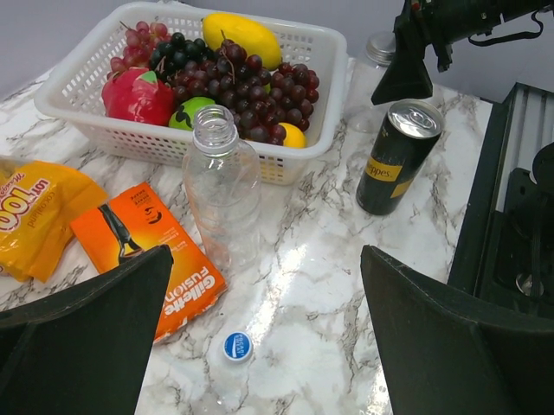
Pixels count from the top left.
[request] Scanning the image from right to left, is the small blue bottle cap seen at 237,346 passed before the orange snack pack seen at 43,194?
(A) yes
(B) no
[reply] A
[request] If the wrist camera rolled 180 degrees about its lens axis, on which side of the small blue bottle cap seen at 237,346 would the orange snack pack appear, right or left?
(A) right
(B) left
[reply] A
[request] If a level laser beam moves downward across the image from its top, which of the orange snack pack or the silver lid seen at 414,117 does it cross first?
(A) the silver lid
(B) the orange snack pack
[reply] A
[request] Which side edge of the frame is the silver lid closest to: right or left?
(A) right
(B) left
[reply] A
